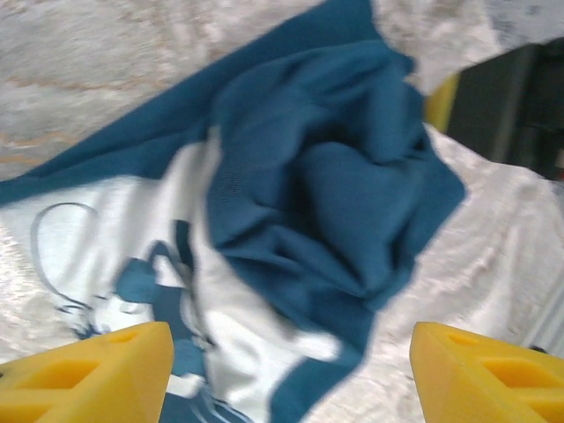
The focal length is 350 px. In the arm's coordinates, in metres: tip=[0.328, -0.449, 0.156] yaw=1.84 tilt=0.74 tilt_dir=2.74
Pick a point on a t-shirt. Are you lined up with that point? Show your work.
T-shirt: pixel (317, 176)
Going straight down, the gripper lands at: (201, 299)
Gap right in the image ≈ 0.060 m
Gap up in the image ≈ 0.066 m
Image right, in the arm's axes = (cos(yaw), sin(yaw)) = (cos(1.84), sin(1.84)) = (-0.266, 0.964)
Image up, in the arm's axes = (-sin(yaw), cos(yaw)) = (-0.964, -0.266)
Move = gap right × image right + gap up × image up = 0.060 × (-0.266, 0.964) + 0.066 × (-0.964, -0.266) = (-0.080, 0.040) m
Target = tip + move = (0.328, -0.449) + (-0.080, 0.040) = (0.248, -0.409) m
Distance to move = √((-0.080)² + 0.040²) = 0.089 m
Lined up (within 0.02 m)? 0.089 ≥ 0.02, so no
